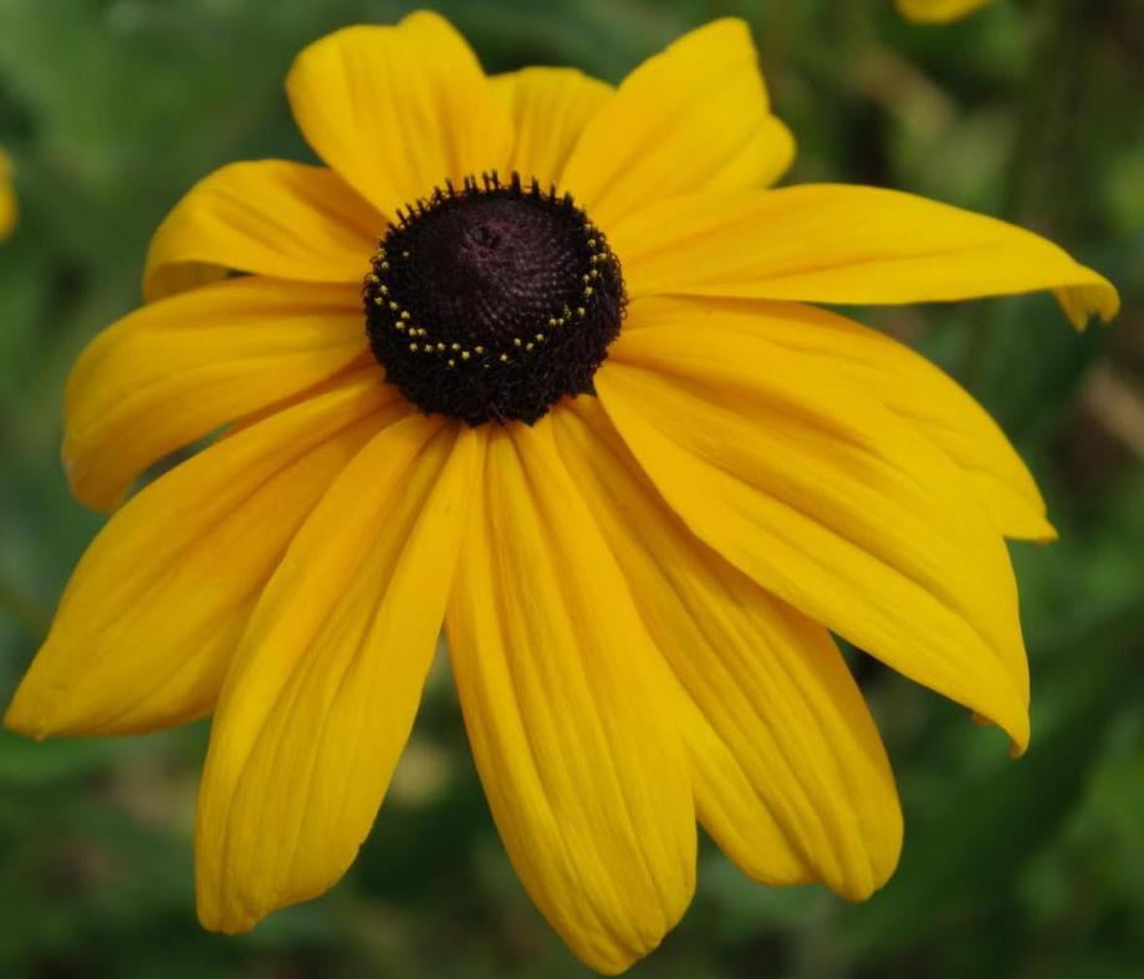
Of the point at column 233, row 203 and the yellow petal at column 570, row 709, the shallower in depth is the yellow petal at column 570, row 709.
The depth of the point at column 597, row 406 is 6.2 inches.
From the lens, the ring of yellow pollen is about 6.1 inches away.
